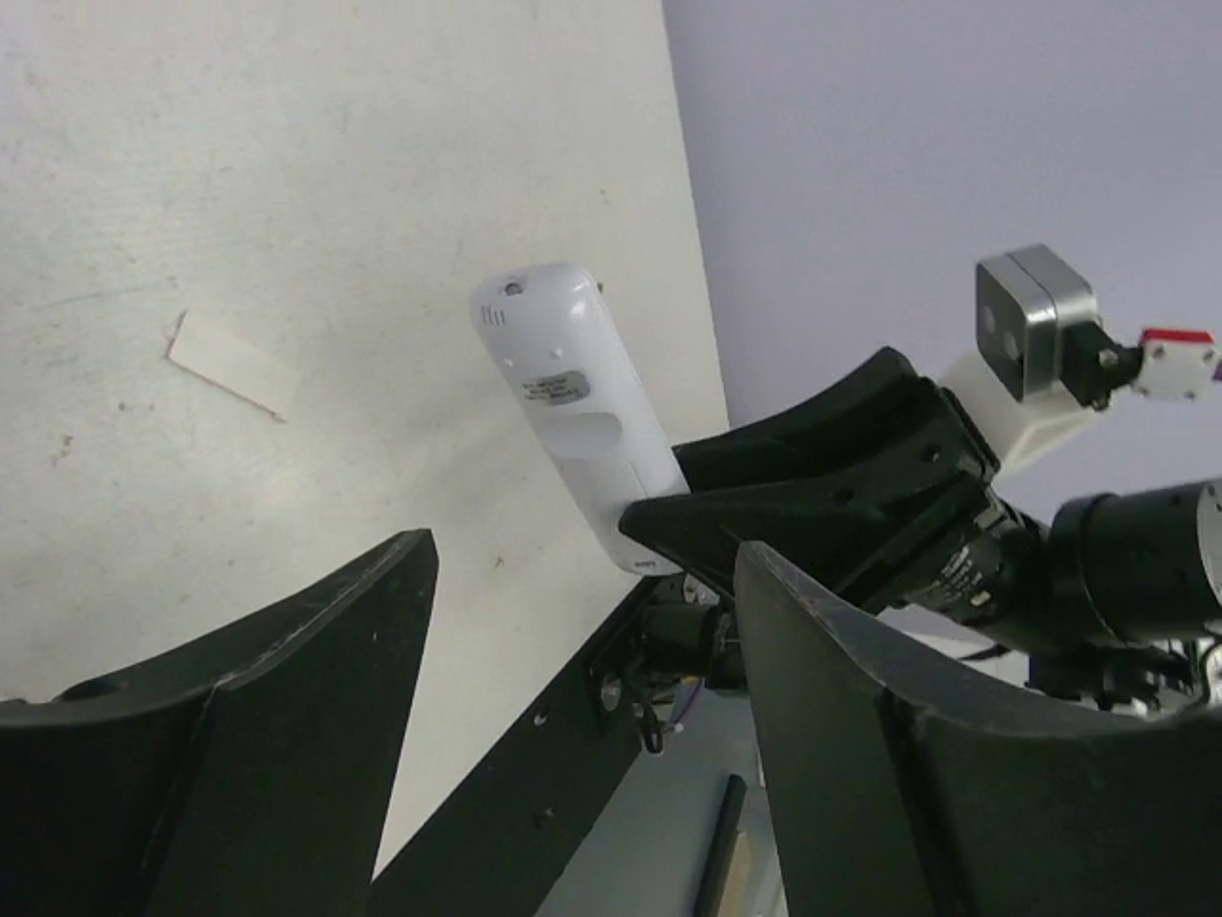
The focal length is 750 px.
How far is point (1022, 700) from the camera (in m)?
0.073
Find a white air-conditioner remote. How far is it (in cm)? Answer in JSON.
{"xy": [545, 325], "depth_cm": 23.2}
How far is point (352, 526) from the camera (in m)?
0.386
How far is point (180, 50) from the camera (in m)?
0.309
